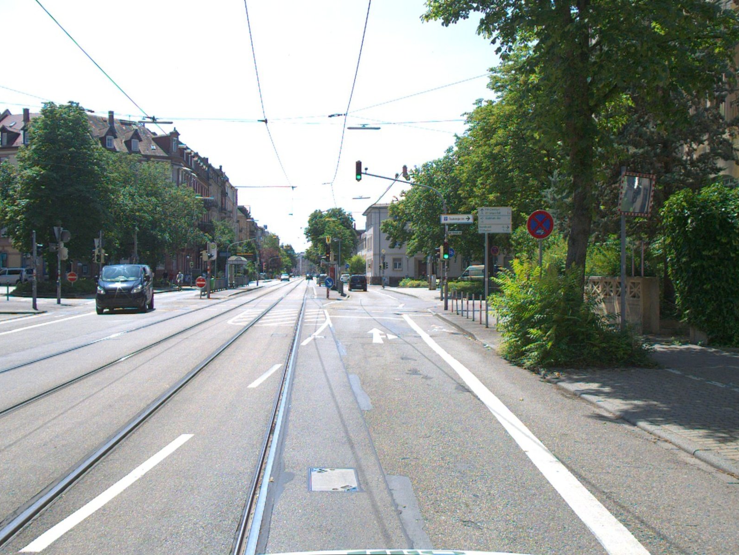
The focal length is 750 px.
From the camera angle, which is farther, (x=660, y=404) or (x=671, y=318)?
(x=671, y=318)

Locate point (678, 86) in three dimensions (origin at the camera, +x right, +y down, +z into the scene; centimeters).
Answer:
(559, -329, 1349)

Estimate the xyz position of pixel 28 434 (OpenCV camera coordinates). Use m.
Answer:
(-3.26, 1.43, 7.14)

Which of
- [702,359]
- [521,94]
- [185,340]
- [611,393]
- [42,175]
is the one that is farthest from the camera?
[42,175]

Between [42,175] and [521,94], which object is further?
[42,175]

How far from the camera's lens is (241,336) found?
60.4ft

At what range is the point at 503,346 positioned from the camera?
1643 cm

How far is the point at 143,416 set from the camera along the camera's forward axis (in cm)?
811

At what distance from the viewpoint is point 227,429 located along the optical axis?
7.38 metres

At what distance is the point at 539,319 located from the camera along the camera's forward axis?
1455cm

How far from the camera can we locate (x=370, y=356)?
560 inches

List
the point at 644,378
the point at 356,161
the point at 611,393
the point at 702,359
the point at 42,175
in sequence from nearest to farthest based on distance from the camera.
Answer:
1. the point at 611,393
2. the point at 644,378
3. the point at 702,359
4. the point at 356,161
5. the point at 42,175

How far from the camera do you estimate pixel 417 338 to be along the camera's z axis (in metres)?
19.4

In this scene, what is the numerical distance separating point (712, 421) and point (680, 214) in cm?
850

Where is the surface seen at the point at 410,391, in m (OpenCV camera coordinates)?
(0.54, 1.45, 9.93)

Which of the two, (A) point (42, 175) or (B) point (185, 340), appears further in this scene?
(A) point (42, 175)

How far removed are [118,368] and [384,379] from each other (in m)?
4.38

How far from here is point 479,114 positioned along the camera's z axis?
43012mm

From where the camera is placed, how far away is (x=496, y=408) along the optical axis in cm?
907

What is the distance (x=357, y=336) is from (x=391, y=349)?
10.9 ft

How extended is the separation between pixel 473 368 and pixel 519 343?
1946mm

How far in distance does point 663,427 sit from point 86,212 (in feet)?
172

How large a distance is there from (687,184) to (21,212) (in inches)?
1924
